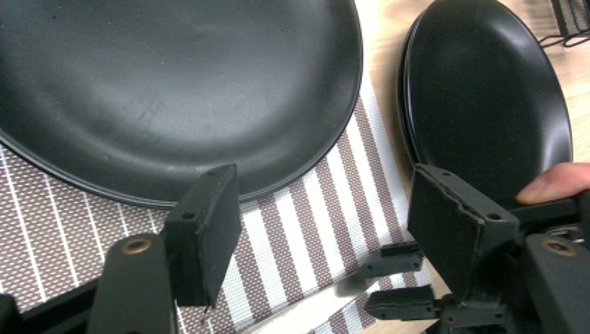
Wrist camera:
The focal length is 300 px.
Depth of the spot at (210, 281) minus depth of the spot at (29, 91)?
-57 millimeters
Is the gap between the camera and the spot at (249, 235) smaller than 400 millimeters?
yep
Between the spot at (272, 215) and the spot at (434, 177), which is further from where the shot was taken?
the spot at (272, 215)
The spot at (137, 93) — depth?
157 millimeters
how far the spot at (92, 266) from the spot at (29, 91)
85 millimeters
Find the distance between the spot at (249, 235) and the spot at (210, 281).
106 millimeters
